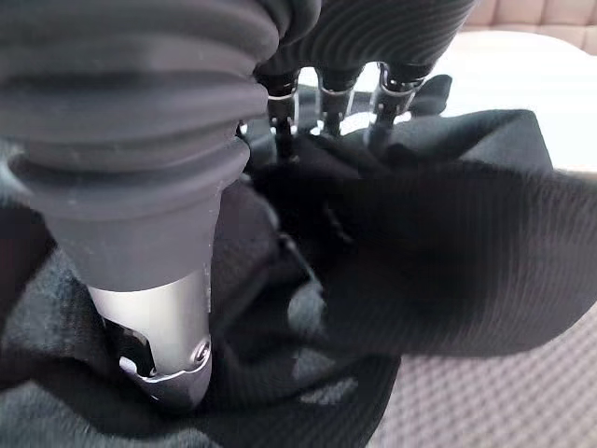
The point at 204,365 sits 7.3 centimeters from the camera.
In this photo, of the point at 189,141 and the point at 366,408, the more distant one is the point at 366,408.
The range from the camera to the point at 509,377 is 9.5 centimeters.
